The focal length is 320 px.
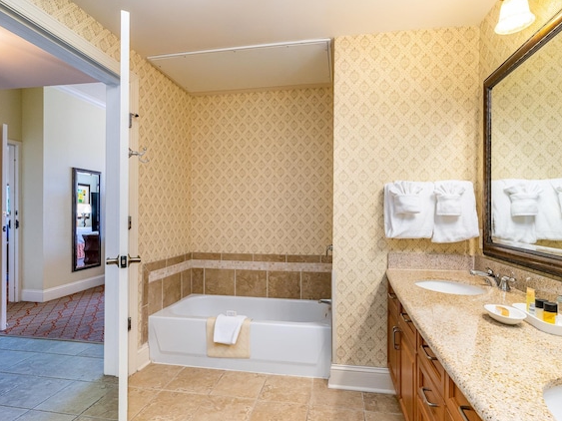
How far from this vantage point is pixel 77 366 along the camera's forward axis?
2559mm

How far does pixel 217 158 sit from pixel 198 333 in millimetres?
1732

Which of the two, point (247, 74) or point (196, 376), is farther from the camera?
point (247, 74)

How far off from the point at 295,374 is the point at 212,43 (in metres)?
2.56

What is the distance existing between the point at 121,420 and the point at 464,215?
226 centimetres

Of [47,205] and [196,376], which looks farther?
[47,205]

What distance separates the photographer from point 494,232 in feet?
6.27

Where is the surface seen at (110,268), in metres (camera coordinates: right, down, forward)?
(-1.28, 0.44, 2.44)

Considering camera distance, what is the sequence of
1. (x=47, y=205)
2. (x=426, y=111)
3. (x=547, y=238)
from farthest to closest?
(x=47, y=205)
(x=426, y=111)
(x=547, y=238)

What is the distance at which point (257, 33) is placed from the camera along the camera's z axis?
2262 mm

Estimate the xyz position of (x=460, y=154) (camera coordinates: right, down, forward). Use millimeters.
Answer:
(1211, -381, 2190)

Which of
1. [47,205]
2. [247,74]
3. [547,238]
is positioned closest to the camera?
[547,238]

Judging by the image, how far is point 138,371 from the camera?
2.51 metres

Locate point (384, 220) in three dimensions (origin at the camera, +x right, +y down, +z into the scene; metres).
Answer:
(0.70, 0.07, 2.20)

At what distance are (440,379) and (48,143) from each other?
5.11 meters

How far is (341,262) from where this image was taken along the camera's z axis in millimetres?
2304

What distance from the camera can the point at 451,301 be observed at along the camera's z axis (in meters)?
1.40

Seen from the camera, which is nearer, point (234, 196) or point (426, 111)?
point (426, 111)

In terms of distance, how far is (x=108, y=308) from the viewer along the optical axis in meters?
2.40

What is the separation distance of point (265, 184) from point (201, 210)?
75cm

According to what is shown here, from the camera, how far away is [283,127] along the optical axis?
3259mm

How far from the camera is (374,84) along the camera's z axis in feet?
7.46

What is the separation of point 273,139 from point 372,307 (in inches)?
73.7
